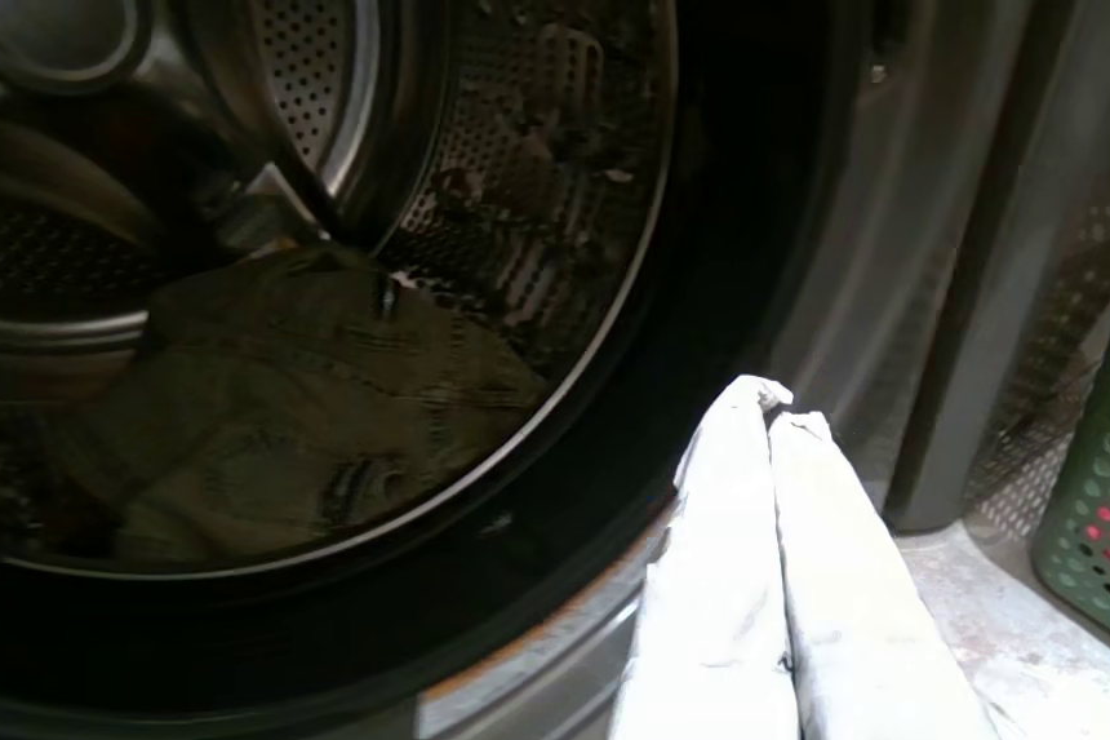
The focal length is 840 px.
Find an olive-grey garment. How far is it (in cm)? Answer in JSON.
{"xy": [288, 413], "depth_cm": 53.2}
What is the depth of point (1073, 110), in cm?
49.4
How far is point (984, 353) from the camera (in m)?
0.663
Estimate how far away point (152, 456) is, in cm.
49.1
